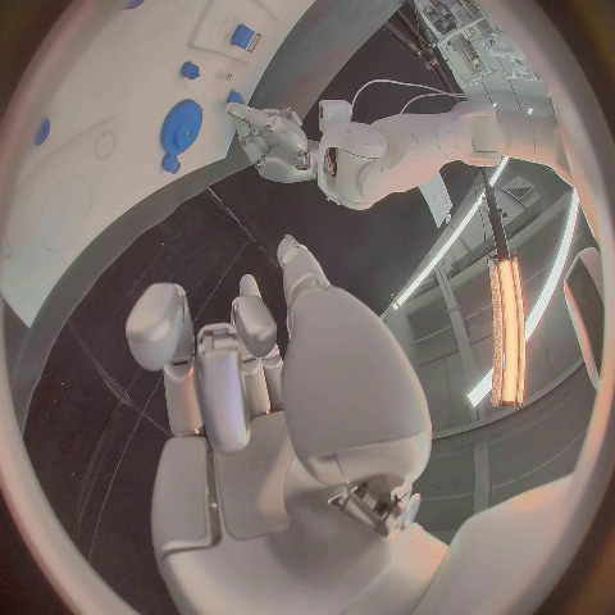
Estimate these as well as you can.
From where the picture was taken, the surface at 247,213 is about 86 centimeters away.
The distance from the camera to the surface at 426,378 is 212 centimeters.
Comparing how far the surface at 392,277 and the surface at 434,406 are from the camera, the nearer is the surface at 392,277.
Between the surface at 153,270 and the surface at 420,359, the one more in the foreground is the surface at 153,270.
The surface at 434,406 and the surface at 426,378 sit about 38 centimeters from each other.
